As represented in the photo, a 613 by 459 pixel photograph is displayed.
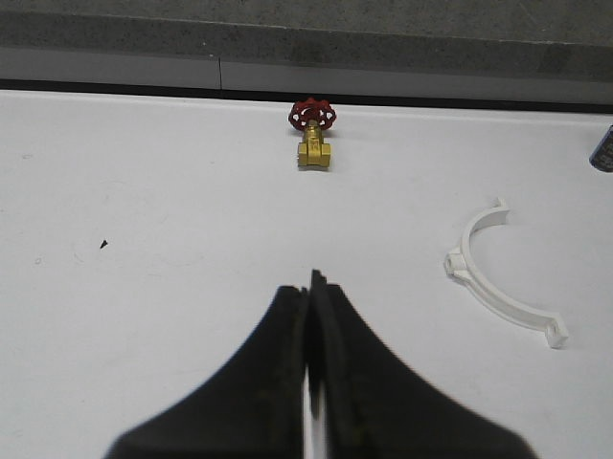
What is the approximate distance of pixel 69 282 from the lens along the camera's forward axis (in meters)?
0.381

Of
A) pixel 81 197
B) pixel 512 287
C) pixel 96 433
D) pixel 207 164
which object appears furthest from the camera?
pixel 207 164

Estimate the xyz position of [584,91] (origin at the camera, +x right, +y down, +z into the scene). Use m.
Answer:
(0.341, -0.144, 0.583)

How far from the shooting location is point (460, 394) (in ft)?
1.115

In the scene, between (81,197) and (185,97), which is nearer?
(81,197)

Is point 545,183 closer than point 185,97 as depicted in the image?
Yes

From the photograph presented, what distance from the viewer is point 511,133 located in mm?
565

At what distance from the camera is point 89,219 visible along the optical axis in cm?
42.7

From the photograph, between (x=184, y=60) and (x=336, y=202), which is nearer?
(x=336, y=202)

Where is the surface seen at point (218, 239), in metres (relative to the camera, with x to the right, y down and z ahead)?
(-0.080, 0.028, 0.423)

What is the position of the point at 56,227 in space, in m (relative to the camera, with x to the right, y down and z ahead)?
(-0.221, 0.017, 0.419)

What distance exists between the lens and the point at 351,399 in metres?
0.070

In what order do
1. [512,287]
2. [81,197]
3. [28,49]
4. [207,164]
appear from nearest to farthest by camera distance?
[512,287] < [81,197] < [207,164] < [28,49]

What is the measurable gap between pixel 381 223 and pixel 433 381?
0.512ft

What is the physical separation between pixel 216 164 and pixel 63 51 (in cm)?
22.0

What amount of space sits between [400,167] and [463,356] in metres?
0.217

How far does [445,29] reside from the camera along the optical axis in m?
0.525

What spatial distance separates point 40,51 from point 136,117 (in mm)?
124

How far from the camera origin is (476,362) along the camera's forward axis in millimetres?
358

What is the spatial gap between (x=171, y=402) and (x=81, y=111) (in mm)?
362

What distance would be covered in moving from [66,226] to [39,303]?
8.0 cm

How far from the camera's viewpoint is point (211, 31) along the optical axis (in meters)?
0.506

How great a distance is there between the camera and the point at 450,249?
0.435 meters
